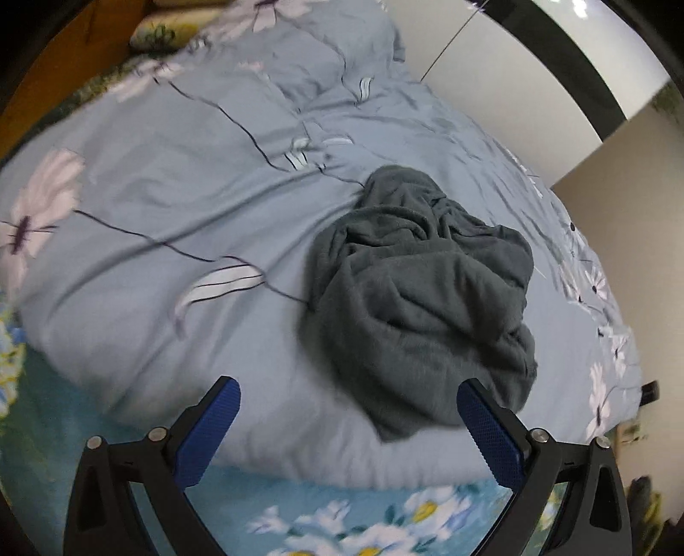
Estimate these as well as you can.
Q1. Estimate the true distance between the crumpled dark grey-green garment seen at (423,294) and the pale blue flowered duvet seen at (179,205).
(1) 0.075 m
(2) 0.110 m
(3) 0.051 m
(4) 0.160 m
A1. (4)

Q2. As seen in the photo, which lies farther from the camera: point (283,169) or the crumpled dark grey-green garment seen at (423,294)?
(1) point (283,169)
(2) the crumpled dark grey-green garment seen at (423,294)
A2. (1)

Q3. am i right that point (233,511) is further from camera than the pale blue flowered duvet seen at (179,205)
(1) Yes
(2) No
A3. (2)

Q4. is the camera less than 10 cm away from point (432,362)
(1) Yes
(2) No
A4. (2)

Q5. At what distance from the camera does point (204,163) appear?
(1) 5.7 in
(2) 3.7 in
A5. (1)

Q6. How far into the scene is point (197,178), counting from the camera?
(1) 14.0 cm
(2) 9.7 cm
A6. (1)

